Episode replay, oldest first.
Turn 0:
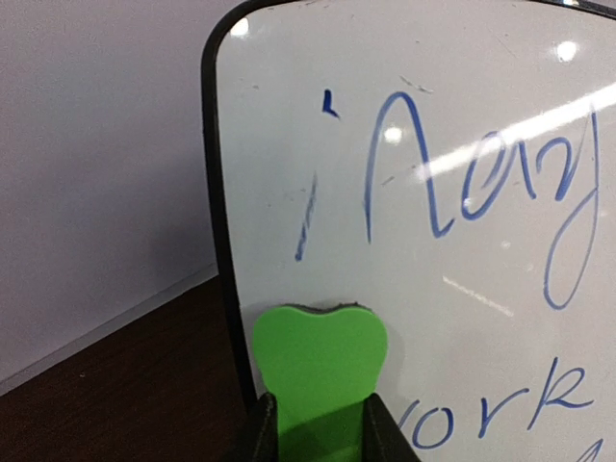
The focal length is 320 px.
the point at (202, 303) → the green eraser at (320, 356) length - 26.9 centimetres
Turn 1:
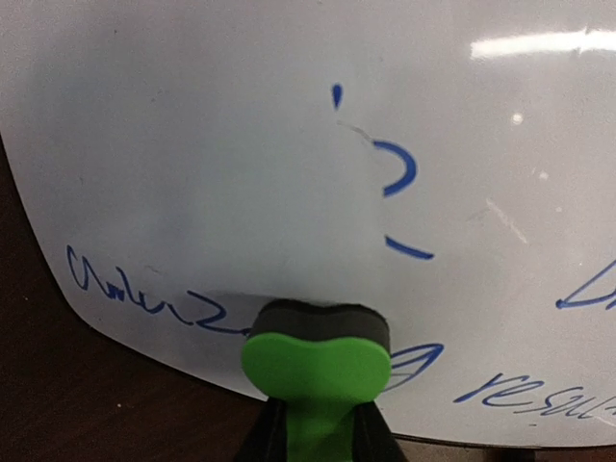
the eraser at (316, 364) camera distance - 7.5 centimetres
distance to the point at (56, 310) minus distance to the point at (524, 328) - 9.1 centimetres
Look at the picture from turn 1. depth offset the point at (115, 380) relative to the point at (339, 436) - 8.3 centimetres
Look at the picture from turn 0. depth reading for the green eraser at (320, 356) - 8.7 centimetres
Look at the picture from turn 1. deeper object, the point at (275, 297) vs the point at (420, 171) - the point at (275, 297)
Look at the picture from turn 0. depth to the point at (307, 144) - 8.6 centimetres
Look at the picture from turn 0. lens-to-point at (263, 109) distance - 8.5 centimetres
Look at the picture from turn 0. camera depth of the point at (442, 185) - 8.4 centimetres
